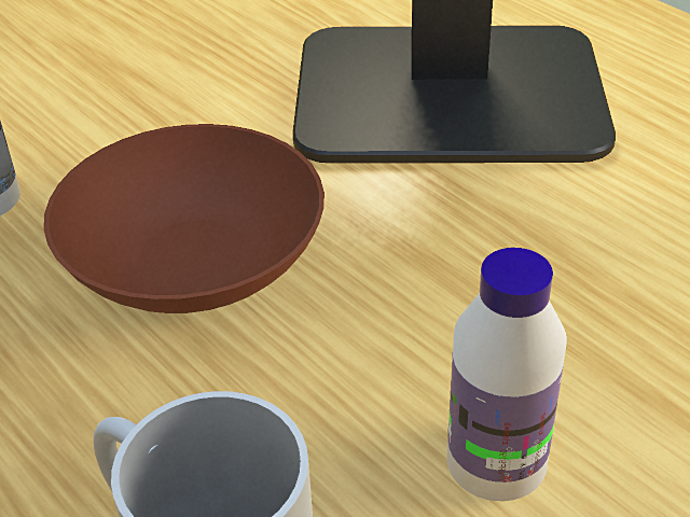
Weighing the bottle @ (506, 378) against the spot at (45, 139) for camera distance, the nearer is the bottle @ (506, 378).
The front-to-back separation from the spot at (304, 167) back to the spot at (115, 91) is 6 in.
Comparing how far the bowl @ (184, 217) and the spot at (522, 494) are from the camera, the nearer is the spot at (522, 494).
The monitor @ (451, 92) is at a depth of 30 in.
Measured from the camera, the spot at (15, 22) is 35 in away.
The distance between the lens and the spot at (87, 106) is 31 in.
